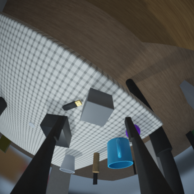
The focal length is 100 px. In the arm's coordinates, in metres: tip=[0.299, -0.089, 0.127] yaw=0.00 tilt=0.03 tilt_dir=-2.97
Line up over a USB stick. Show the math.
USB stick: at (71, 105)
Going straight down, the gripper lands at: (97, 85)
Gap right in the image ~ -0.055 m
Gap up in the image ~ -0.044 m
Image right, in the arm's axes = (cos(yaw), sin(yaw)) = (cos(0.00), sin(0.00)) = (1.000, 0.000)
Image up, in the arm's axes = (-sin(yaw), cos(yaw)) = (0.000, 1.000)
Move = gap right * image right + gap up * image up = -0.055 * (1.000, 0.000) + (-0.044) * (0.000, 1.000) = (-0.055, -0.044) m
Goal = tip + move = (0.299, -0.089) + (-0.055, -0.044) = (0.244, -0.133) m
Length of the move = sqrt((-0.055)**2 + (-0.044)**2) = 0.070 m
Lined up already (within 0.02 m)? 0.070 >= 0.02, so no
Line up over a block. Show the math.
Block: at (65, 132)
Going straight down, the gripper lands at: (97, 85)
Gap right in the image ~ -0.078 m
Gap up in the image ~ -0.108 m
Image right, in the arm's axes = (cos(yaw), sin(yaw)) = (cos(0.00), sin(0.00)) = (1.000, 0.000)
Image up, in the arm's axes = (-sin(yaw), cos(yaw)) = (0.000, 1.000)
Move = gap right * image right + gap up * image up = -0.078 * (1.000, 0.000) + (-0.108) * (0.000, 1.000) = (-0.078, -0.108) m
Goal = tip + move = (0.299, -0.089) + (-0.078, -0.108) = (0.221, -0.197) m
Length of the move = sqrt((-0.078)**2 + (-0.108)**2) = 0.133 m
Lined up already (within 0.02 m)? 0.133 >= 0.02, so no
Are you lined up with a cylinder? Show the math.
Cylinder: at (96, 162)
Going straight down, the gripper lands at: (97, 85)
Gap right in the image ~ -0.006 m
Gap up in the image ~ -0.281 m
Image right, in the arm's axes = (cos(yaw), sin(yaw)) = (cos(0.00), sin(0.00)) = (1.000, 0.000)
Image up, in the arm's axes = (-sin(yaw), cos(yaw)) = (0.000, 1.000)
Move = gap right * image right + gap up * image up = -0.006 * (1.000, 0.000) + (-0.281) * (0.000, 1.000) = (-0.006, -0.281) m
Goal = tip + move = (0.299, -0.089) + (-0.006, -0.281) = (0.293, -0.370) m
Length of the move = sqrt((-0.006)**2 + (-0.281)**2) = 0.281 m
Lined up (within 0.02 m)? 0.281 >= 0.02, so no
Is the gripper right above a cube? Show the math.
Cube: at (97, 107)
Going straight down, the gripper lands at: (97, 85)
Gap right in the image ~ 0.002 m
Gap up in the image ~ -0.018 m
Image right, in the arm's axes = (cos(yaw), sin(yaw)) = (cos(0.00), sin(0.00)) = (1.000, 0.000)
Image up, in the arm's axes = (-sin(yaw), cos(yaw)) = (0.000, 1.000)
Move = gap right * image right + gap up * image up = 0.002 * (1.000, 0.000) + (-0.018) * (0.000, 1.000) = (0.002, -0.018) m
Goal = tip + move = (0.299, -0.089) + (0.002, -0.018) = (0.301, -0.107) m
Length of the move = sqrt(0.002**2 + (-0.018)**2) = 0.018 m
Lined up (within 0.02 m)? 0.018 < 0.02, so yes
